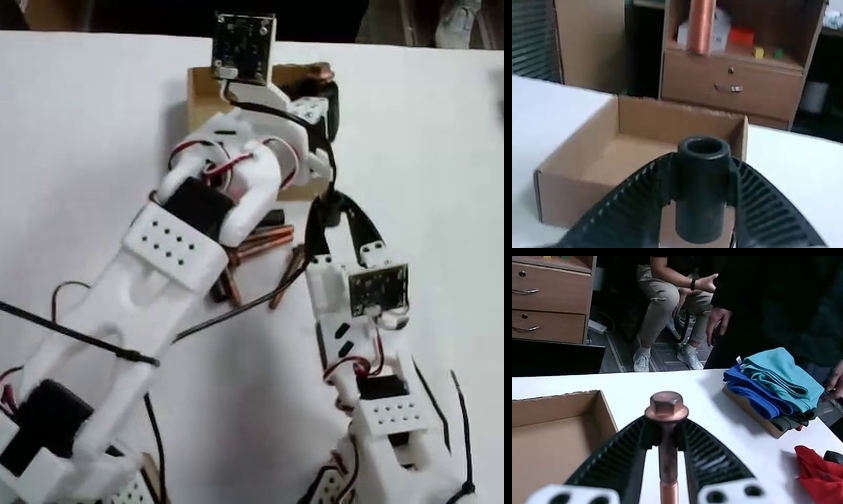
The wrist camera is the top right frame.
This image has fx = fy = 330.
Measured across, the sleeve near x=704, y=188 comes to two centimetres.
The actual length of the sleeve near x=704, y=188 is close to four centimetres.
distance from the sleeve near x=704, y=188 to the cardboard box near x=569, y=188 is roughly fifteen centimetres
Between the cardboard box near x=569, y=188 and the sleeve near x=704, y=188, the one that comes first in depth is the sleeve.
